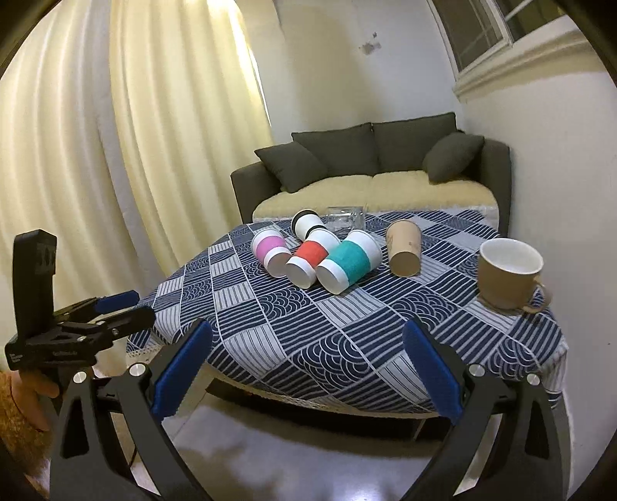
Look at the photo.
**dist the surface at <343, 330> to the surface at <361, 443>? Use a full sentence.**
A straight line from the surface at <343, 330> to the surface at <361, 443> would be 400 mm long.

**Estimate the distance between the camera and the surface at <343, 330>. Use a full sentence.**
The camera sees the surface at <343, 330> at a depth of 278 mm.

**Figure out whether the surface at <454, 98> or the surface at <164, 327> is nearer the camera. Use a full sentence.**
Between the surface at <164, 327> and the surface at <454, 98>, the one that comes first in depth is the surface at <164, 327>.

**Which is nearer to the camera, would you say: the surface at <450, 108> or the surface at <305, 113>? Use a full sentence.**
Comparing how far the surface at <450, 108> and the surface at <305, 113> are from the camera, the nearer is the surface at <450, 108>.

